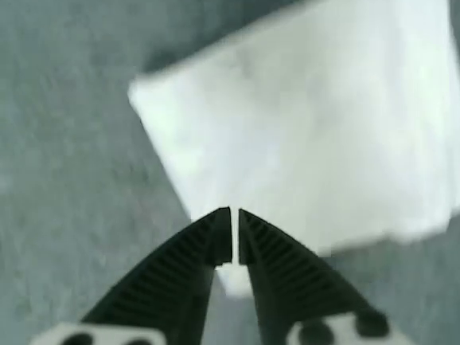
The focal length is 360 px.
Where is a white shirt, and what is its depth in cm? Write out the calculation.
Location: (318, 123)
Endpoints: (283, 9), (323, 254)
Apparent span = √((323 − 283)² + (254 − 9)²) = 248 px
Physical span ≈ 15.4 cm
Distance from the camera = focal length × physical span ÷ apparent span = 360 × 15.4 ÷ 248 = 22.4 cm
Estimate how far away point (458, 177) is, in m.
0.23
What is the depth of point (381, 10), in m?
0.21
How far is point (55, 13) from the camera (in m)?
0.21
